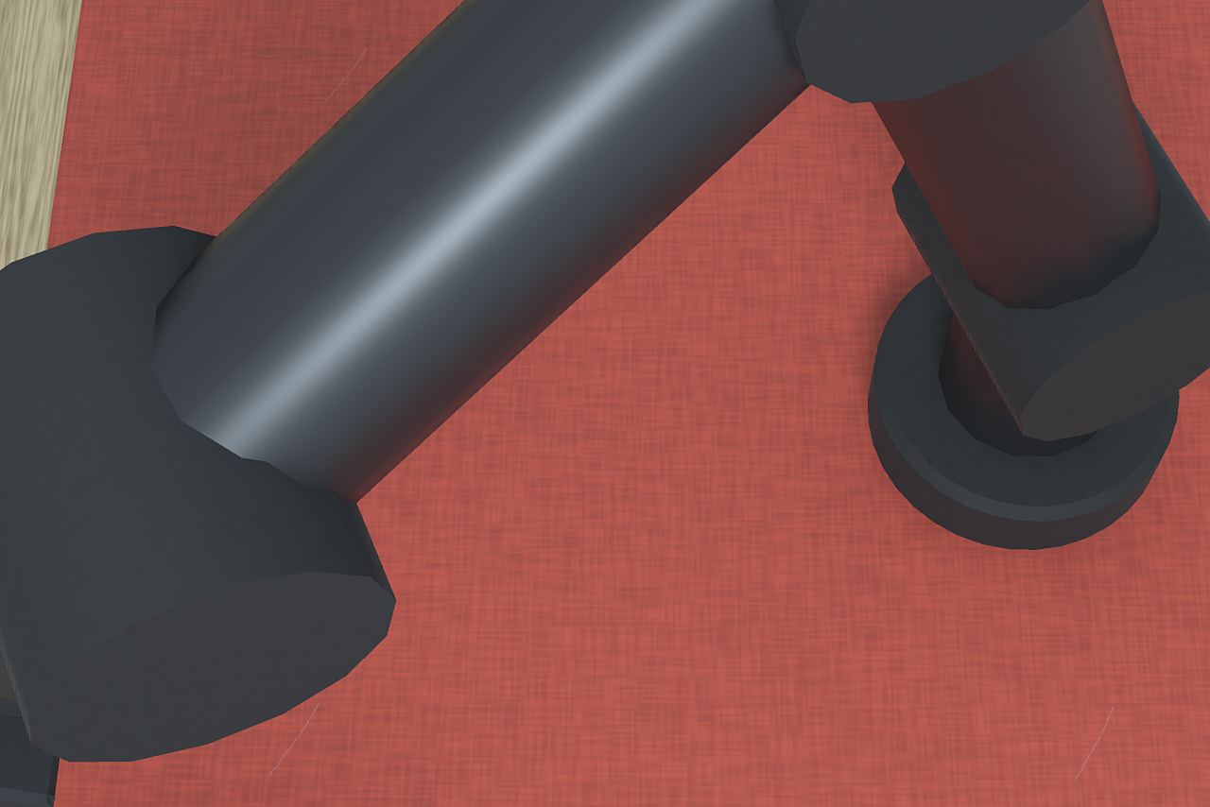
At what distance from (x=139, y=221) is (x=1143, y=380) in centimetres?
40.2

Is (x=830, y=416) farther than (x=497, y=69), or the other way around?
(x=830, y=416)

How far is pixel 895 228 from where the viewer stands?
0.870m

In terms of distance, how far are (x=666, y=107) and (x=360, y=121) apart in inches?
2.65

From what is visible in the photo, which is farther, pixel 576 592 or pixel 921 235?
pixel 576 592

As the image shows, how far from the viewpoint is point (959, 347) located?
2.497 ft

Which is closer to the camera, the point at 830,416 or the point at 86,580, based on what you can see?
the point at 86,580

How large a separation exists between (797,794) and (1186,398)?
0.217 m

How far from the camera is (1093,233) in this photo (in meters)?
0.632

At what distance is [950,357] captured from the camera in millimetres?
777

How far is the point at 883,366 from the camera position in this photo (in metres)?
0.805

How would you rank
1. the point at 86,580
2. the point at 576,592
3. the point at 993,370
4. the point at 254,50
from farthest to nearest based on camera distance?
the point at 254,50
the point at 576,592
the point at 993,370
the point at 86,580

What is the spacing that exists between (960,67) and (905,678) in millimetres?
349

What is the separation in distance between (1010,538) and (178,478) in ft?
1.350

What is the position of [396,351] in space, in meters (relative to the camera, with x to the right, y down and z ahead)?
(-0.044, -0.011, 0.467)

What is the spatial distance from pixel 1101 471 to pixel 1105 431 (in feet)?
0.052

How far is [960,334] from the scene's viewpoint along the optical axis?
0.755 meters

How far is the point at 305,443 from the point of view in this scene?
1.548 ft

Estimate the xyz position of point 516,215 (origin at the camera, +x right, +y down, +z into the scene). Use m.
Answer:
(-0.019, -0.039, 0.460)

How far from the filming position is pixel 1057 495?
0.780 meters

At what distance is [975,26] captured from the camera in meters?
0.474

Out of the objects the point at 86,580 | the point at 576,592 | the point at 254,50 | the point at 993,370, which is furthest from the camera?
the point at 254,50

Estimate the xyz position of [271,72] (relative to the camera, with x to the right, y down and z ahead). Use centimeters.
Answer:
(-13.8, -13.7, 90.8)
